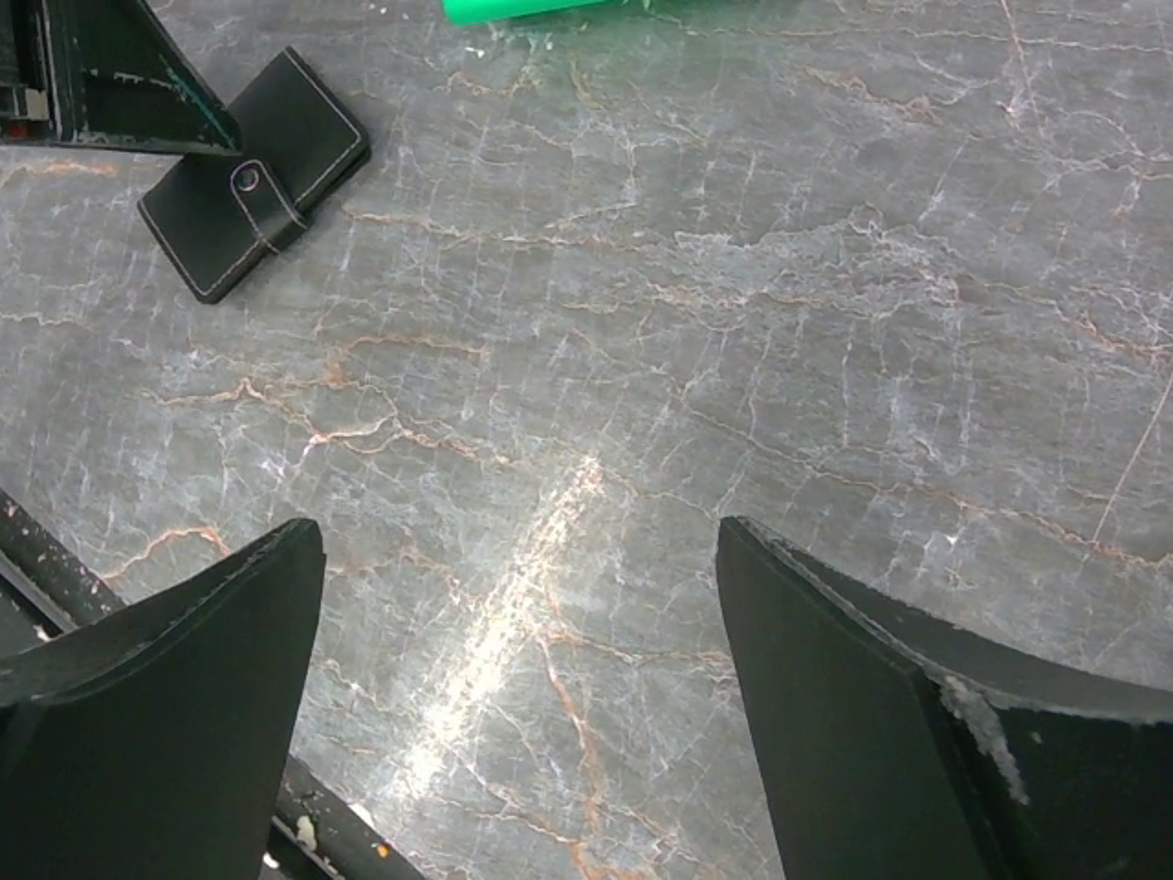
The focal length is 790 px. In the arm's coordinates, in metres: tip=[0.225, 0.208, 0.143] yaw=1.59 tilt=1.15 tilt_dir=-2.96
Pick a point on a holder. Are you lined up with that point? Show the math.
Holder: at (252, 175)
Where the gripper would land if it went straight down: (655, 577)
Offset right in the image ≈ -0.168 m
Offset up in the image ≈ 0.177 m
Image right, in the arm's axes = (cos(yaw), sin(yaw)) = (cos(1.59), sin(1.59)) = (-0.019, 1.000)
Image up, in the arm's axes = (-sin(yaw), cos(yaw)) = (-1.000, -0.019)
Move = offset right · image right + offset up · image up = -0.168 · (-0.019, 1.000) + 0.177 · (-1.000, -0.019) = (-0.174, -0.171) m
Target = tip + move = (0.225, 0.208) + (-0.174, -0.171) = (0.051, 0.037) m
Distance to move = √((-0.174)² + (-0.171)²) = 0.244 m
Lined up (within 0.02 m)? 0.244 ≥ 0.02, so no
